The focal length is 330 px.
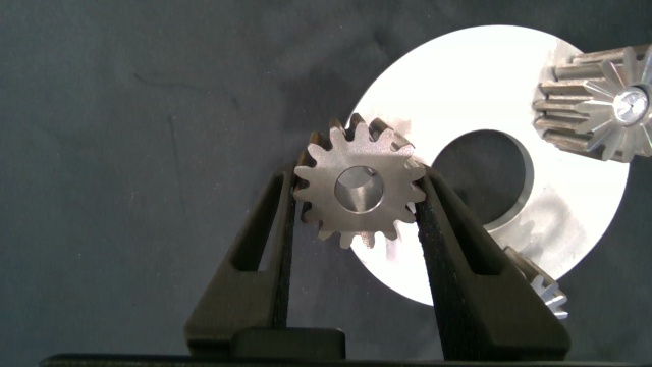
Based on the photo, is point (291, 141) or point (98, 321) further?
point (98, 321)

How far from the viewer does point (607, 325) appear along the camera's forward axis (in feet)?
0.609

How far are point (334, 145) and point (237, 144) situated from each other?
2.88 inches

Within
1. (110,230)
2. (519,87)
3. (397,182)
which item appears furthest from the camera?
(110,230)

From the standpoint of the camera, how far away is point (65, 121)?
15.7 centimetres

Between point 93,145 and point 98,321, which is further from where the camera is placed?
point 98,321

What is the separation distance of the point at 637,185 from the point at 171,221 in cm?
23.5

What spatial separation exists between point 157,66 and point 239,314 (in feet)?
0.426

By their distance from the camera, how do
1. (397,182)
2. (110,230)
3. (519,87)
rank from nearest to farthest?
(397,182)
(519,87)
(110,230)

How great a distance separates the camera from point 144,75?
0.152 metres

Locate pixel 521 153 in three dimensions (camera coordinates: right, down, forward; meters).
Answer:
(0.094, -0.014, 0.158)

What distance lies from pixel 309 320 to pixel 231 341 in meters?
0.131

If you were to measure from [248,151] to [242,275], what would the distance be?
0.094 metres

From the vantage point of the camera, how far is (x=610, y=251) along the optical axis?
173 mm

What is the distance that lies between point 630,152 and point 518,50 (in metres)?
0.058

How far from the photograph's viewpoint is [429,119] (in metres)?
0.148

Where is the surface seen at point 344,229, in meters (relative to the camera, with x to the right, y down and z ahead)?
(0.006, 0.016, 0.110)

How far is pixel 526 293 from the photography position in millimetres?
71

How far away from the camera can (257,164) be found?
0.162m

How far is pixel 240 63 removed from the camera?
0.150m

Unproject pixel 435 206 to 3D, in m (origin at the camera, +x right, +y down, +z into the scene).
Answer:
(0.032, 0.007, 0.097)

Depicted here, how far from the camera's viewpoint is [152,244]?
0.173 metres

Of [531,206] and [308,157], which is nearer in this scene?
[308,157]
